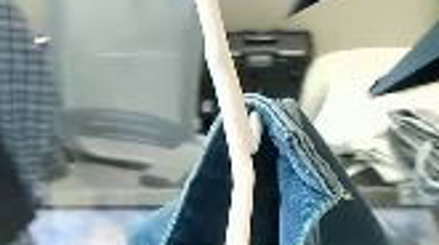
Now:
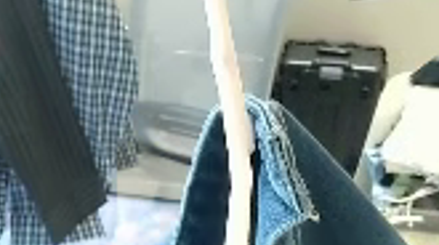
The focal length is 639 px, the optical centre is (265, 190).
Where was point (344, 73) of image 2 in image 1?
[272, 59]
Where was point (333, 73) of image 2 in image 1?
[261, 60]
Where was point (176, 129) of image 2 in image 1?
[107, 134]
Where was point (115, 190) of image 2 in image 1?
[48, 203]
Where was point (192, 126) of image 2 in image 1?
[123, 129]
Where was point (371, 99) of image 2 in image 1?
[301, 83]
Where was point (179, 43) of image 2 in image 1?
[99, 48]
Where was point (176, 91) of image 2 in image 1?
[103, 96]
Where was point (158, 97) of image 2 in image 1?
[84, 104]
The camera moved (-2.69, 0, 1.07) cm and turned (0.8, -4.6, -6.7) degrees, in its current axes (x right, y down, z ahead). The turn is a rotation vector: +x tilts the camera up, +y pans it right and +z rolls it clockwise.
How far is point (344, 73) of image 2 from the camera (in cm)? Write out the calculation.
Same point in image 1: (272, 59)
Lens distortion: small
Corrected for the turn = (272, 59) rotated by (-0.8, 4.6, 6.7) degrees = (338, 72)
Disparity in x = 338 − 344 = -6 px, too small to triangulate
Estimated depth ≈ 308.9 cm
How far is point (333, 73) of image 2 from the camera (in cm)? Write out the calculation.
Same point in image 1: (261, 60)
Lens distortion: small
Corrected for the turn = (261, 60) rotated by (-0.8, 4.6, 6.7) degrees = (327, 72)
Disparity in x = 327 − 333 = -6 px, too small to triangulate
Estimated depth ≈ 309.6 cm
